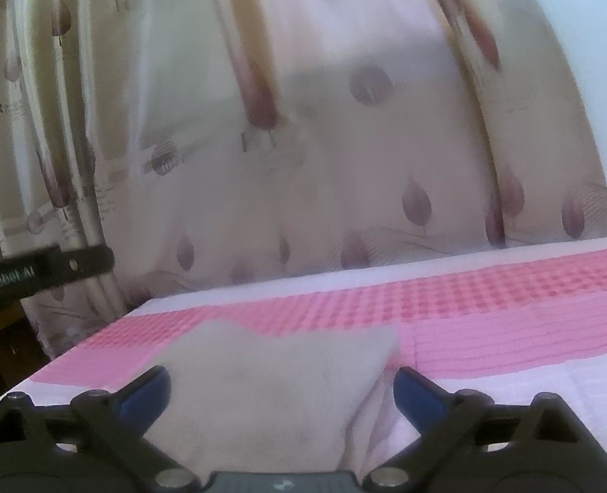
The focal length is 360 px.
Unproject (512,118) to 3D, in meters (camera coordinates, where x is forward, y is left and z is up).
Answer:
(0.521, -0.350, 0.224)

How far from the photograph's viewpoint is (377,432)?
0.795 ft

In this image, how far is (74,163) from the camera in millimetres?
750

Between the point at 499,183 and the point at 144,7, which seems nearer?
the point at 499,183

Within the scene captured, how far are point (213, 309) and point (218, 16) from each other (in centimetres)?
59.6

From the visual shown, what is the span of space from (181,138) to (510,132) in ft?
2.12

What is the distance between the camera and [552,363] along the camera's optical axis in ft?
0.81

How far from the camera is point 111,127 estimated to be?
0.73m

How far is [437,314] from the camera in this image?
1.414 ft

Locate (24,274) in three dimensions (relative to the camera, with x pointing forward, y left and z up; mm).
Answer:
(137, 131, -9)

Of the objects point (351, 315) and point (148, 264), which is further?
point (148, 264)

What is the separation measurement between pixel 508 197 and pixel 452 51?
27.8 cm

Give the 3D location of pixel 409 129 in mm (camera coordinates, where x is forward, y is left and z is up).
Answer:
(622, -191, 214)

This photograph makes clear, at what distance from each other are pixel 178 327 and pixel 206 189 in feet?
1.01

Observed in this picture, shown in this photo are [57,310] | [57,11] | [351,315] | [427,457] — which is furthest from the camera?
[57,310]

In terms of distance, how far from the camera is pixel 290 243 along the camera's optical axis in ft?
2.39

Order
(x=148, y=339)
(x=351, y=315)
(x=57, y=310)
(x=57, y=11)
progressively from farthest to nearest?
(x=57, y=310) > (x=57, y=11) > (x=148, y=339) > (x=351, y=315)

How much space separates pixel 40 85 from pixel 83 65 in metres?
0.19

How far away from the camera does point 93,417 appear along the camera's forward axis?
0.07 metres

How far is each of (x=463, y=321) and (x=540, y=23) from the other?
577 mm

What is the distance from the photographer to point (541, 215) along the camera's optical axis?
0.56 metres

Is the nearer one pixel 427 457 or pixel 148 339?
pixel 427 457

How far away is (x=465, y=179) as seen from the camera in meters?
0.61
